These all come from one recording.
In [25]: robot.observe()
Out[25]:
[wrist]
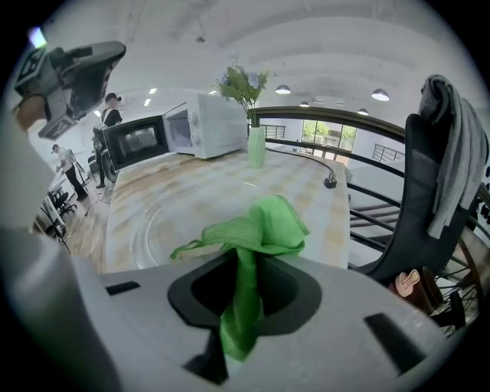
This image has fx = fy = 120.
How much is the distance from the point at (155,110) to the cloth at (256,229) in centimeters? About 614.6 cm, straight-line.
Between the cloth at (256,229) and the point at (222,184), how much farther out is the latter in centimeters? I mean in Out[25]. That's about 16.7 cm.
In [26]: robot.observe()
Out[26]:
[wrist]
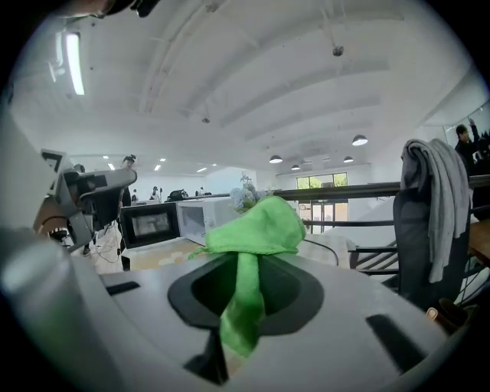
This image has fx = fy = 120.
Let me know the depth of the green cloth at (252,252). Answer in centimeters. 9.4 cm from the camera.
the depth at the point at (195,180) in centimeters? The camera is 582.0 cm from the point at (195,180).
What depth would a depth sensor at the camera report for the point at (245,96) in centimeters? Estimated at 264.3 cm.
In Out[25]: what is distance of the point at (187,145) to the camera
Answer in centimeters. It's about 68.6 cm away.
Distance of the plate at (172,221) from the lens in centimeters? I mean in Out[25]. Approximately 16.1 cm.
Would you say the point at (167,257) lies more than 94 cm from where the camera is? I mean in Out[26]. no
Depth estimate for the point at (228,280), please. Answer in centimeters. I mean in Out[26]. I'd say 8.0 cm.
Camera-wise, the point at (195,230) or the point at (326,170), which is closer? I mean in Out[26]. Closer: the point at (195,230)
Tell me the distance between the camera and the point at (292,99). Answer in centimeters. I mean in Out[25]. Maybe 455.7 cm.
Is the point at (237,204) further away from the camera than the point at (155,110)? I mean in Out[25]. no
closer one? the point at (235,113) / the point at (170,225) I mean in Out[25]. The point at (170,225) sits closer.
